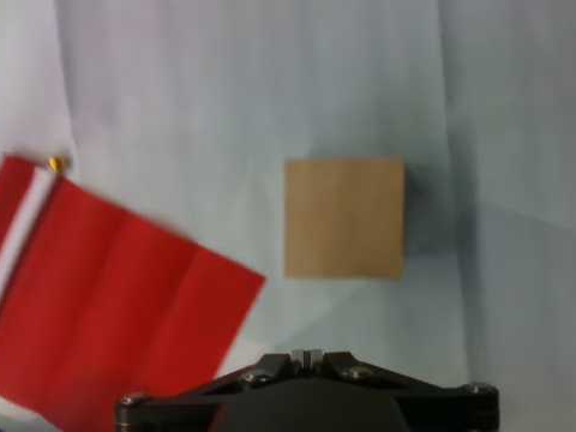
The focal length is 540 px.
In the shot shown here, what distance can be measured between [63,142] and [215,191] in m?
0.094

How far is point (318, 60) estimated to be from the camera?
312mm

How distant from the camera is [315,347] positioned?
32.1 centimetres

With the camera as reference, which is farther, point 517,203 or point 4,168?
point 4,168

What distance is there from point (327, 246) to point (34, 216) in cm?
18.3

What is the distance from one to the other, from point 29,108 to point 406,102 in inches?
8.67

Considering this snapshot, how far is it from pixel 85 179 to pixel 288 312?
14.3 centimetres

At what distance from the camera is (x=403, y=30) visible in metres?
0.306

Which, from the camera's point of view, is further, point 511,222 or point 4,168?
point 4,168

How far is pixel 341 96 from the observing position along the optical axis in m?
0.312

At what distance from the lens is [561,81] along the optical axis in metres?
0.299

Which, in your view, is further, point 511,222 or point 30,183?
point 30,183

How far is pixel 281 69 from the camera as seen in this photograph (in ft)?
1.030

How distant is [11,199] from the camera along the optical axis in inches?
12.96

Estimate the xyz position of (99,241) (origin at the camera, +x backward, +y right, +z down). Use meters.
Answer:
(-0.329, -0.112, 0.015)

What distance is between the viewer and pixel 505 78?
0.302 m

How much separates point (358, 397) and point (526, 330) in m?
0.237

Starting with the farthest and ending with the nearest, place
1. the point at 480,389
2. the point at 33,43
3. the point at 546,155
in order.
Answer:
the point at 33,43 > the point at 546,155 > the point at 480,389

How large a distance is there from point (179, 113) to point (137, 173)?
43 mm

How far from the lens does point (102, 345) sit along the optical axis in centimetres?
33.3

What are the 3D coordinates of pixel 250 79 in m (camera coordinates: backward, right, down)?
(-0.316, -0.022, -0.079)

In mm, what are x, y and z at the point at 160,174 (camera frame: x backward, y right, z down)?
(-324, -75, -24)

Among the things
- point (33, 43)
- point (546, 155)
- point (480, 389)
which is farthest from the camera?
point (33, 43)
